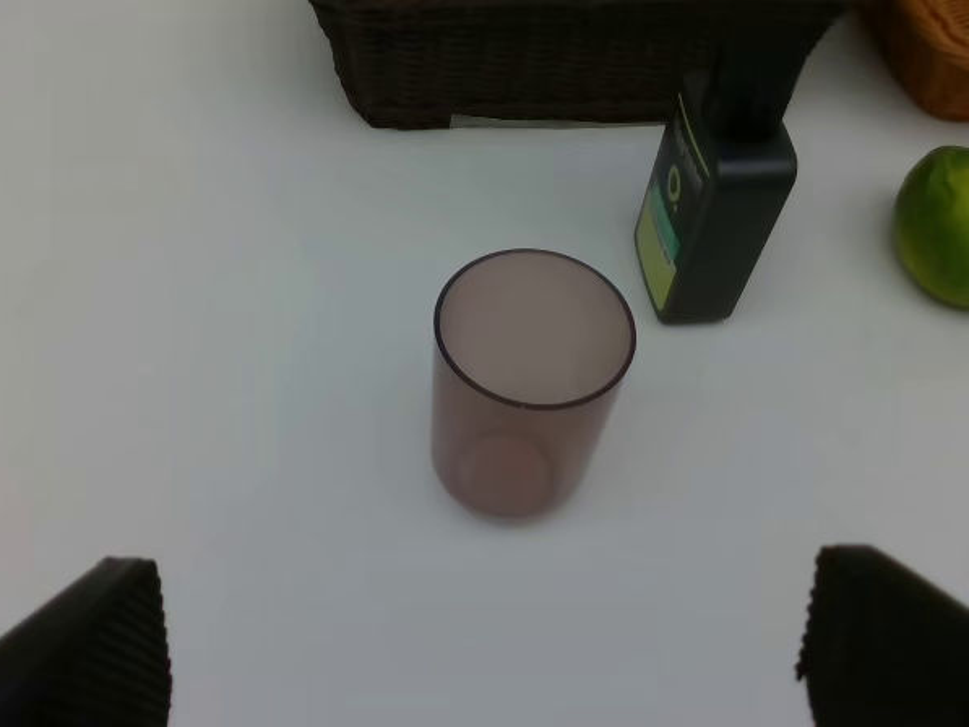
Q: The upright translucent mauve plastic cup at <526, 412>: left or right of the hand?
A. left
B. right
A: B
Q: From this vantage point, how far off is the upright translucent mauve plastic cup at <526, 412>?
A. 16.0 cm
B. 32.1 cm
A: B
